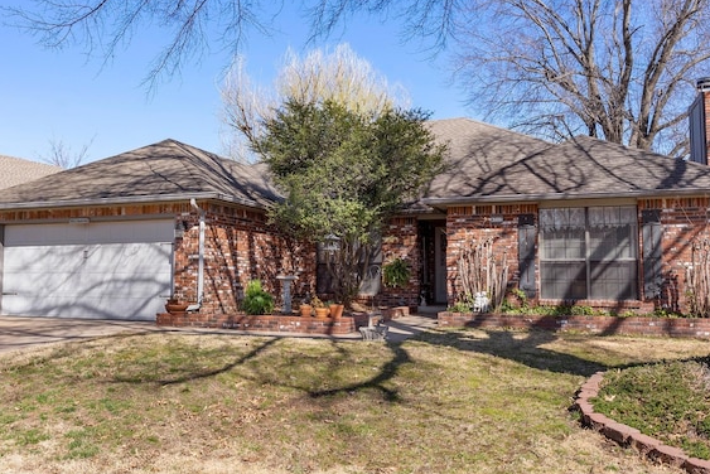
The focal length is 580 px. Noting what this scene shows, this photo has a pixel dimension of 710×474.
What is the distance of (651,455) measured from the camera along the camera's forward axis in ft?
14.3

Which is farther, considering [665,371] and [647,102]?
[647,102]

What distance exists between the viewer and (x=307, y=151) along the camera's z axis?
39.3 feet

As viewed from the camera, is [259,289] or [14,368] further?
[259,289]

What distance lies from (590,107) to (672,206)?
11.6 meters

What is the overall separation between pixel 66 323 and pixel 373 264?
22.5 feet

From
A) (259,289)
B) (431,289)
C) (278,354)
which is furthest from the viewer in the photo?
(431,289)

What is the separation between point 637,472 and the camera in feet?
13.7

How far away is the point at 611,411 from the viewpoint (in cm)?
509

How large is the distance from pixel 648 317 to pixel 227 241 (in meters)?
8.38

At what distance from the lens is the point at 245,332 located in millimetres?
9796

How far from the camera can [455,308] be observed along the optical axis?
11.8 m

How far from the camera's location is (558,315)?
10.6m

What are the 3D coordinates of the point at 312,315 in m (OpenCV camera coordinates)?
(-0.80, 1.47, 10.79)

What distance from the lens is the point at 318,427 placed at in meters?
5.04

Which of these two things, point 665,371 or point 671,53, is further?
point 671,53

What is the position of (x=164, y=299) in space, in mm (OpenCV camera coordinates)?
(-3834, 1255, 11534)

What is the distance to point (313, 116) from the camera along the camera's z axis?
1190cm

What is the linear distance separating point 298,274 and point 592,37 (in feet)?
49.6

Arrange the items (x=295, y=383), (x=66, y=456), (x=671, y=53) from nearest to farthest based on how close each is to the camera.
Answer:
1. (x=66, y=456)
2. (x=295, y=383)
3. (x=671, y=53)

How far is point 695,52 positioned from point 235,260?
17708 mm

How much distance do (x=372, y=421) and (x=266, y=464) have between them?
119 cm

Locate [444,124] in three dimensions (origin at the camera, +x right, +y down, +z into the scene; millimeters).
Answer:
(2906, -3670, 18771)
